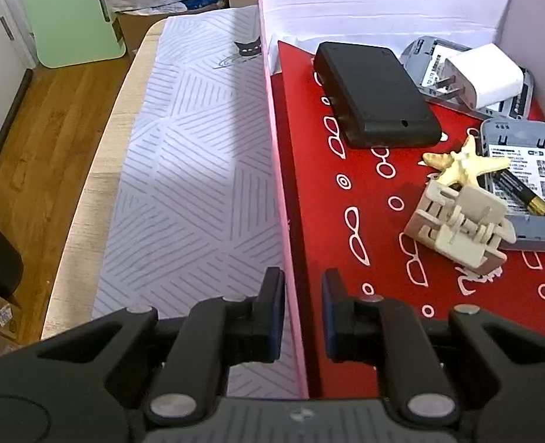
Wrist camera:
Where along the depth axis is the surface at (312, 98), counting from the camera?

I'd estimate 27.6 cm.

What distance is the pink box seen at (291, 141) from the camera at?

Estimated at 25.5 cm.

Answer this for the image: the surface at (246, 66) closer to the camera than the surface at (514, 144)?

no

